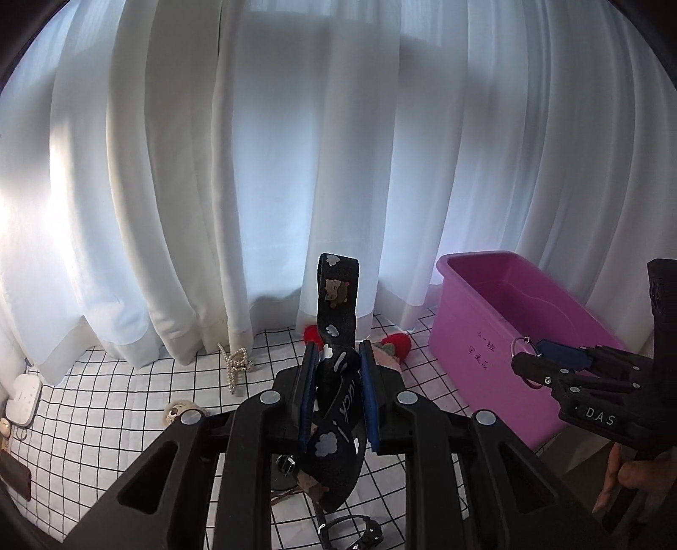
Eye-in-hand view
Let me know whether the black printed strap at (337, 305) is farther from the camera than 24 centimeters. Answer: No.
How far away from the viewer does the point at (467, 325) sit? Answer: Approximately 35.0 centimeters.
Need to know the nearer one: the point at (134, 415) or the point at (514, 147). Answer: The point at (134, 415).
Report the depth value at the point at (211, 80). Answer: Approximately 21.7 centimeters.
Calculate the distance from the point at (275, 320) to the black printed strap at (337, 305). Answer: Approximately 38.1 centimeters.
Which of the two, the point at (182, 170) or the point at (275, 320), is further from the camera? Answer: The point at (275, 320).
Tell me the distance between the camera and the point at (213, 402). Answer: Approximately 34.1 centimeters.
